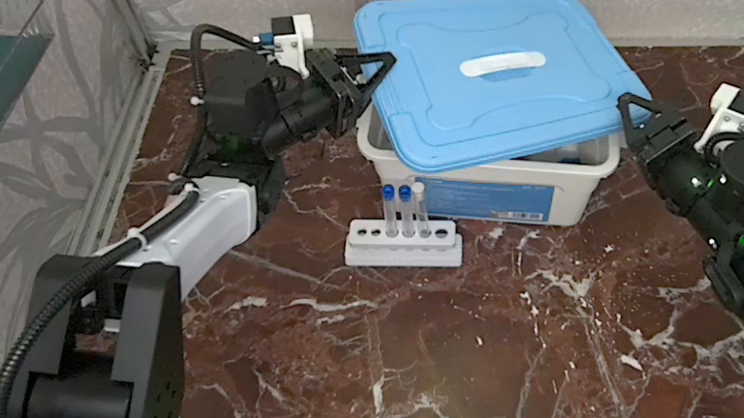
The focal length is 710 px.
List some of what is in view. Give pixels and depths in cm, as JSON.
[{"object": "white test tube rack", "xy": [372, 244], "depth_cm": 96.7}]
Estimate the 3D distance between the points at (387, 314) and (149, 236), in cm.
45.0
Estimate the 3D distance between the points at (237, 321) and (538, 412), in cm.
40.0
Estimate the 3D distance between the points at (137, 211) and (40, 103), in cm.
20.1
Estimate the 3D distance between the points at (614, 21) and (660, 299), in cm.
50.7
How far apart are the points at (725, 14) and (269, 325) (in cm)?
90.9
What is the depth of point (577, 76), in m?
0.904
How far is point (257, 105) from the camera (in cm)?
70.0
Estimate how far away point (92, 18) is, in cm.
114.3
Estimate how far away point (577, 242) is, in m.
1.008
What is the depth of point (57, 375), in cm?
47.2
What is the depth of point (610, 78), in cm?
90.4
